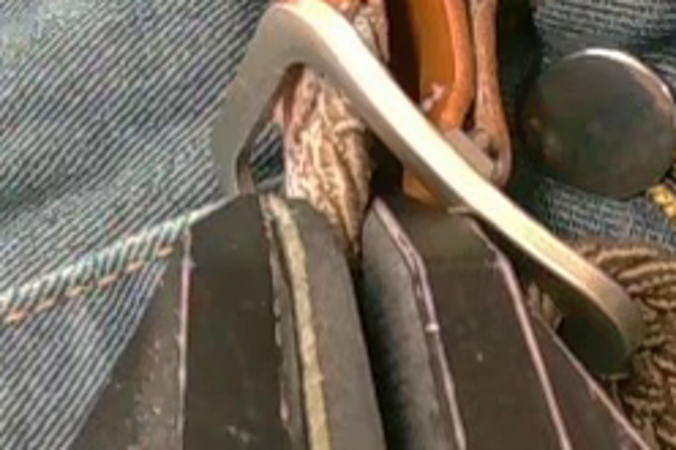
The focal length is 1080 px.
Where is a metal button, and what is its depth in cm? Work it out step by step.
Pixel: (598, 118)
Opposite edges: (603, 50), (603, 195)
Apparent size = 195 - 50 = 145 px
Actual size ≈ 1.4 cm
Distance = focal length × actual size / apparent size = 1080 × 1.4 / 145 = 10.4 cm
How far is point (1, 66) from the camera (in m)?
0.139
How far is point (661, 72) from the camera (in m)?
0.103
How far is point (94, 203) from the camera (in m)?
0.128
